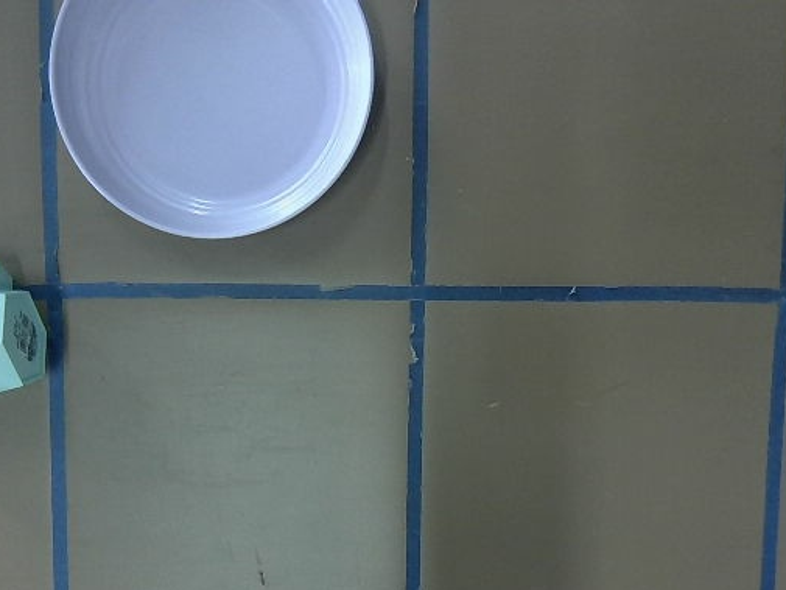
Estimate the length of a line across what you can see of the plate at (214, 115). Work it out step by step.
Physical span ≈ 19.2 cm
Edge pixels: (56, 119), (366, 119)
Span in the image = 366 - 56 = 310 px
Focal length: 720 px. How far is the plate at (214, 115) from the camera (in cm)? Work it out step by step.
Depth = focal length · physical span / span in the image = 720 · 19.2 / 310 = 44.6 cm
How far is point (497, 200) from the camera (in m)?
0.470
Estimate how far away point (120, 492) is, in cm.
49.3
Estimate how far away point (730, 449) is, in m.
0.481
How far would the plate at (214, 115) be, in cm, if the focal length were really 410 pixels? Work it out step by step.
Depth = focal length · physical span / span in the image = 410 · 19.2 / 310 = 25.4 cm
